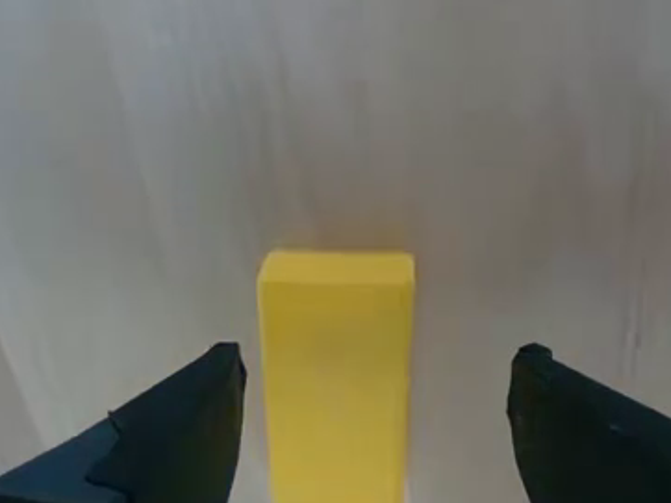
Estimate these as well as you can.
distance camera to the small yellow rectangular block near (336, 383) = 11.4 cm.
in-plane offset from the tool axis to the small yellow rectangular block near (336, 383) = Left 0.7 cm / down 0.4 cm.
